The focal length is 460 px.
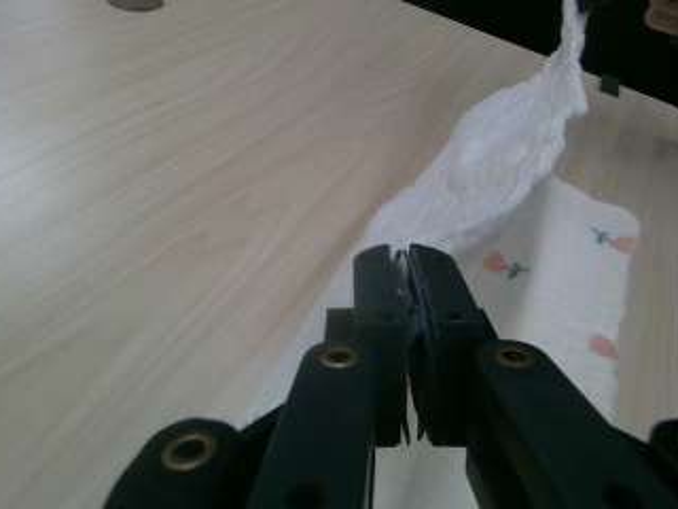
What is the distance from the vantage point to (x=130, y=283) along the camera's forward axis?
228 mm

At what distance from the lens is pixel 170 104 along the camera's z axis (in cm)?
33.5

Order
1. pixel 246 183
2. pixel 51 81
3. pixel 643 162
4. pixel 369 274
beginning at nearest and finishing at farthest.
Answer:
pixel 369 274, pixel 246 183, pixel 51 81, pixel 643 162

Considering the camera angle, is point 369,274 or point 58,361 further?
point 58,361

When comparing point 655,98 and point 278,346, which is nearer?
point 278,346

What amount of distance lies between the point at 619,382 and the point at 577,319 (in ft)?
0.129

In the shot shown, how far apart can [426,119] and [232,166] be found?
0.551ft

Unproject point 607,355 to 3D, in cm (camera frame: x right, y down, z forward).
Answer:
(14.3, 5.4, 23.9)

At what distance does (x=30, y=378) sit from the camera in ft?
0.626

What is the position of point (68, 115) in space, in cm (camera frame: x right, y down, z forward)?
(-17.9, -9.2, 31.0)

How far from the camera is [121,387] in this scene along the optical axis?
0.635 feet

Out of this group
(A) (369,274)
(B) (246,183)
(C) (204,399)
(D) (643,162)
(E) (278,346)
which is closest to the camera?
(A) (369,274)

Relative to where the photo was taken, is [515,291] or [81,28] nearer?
[515,291]

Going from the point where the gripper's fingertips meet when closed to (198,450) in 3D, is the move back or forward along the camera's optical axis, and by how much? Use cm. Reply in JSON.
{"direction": "back", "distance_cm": 5.3}

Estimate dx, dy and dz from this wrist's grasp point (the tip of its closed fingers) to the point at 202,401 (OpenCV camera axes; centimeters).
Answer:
(-7.1, 5.4, 8.1)

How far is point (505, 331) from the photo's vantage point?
240mm

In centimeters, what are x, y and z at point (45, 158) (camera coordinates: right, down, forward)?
(-17.5, -5.7, 27.9)

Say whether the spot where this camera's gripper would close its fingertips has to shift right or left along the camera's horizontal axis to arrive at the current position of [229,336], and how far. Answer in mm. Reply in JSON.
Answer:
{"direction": "left", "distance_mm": 65}

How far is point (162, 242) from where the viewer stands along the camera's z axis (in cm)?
24.8

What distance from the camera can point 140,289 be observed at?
0.226 metres

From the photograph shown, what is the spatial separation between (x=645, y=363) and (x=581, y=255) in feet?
0.252

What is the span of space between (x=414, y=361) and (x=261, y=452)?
0.036 metres

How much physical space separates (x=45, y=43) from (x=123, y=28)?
6.4 cm

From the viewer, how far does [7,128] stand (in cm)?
29.2

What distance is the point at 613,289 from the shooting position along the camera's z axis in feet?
0.894

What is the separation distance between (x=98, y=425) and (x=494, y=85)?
420mm

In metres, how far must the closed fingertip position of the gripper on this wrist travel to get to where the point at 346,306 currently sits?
0.125
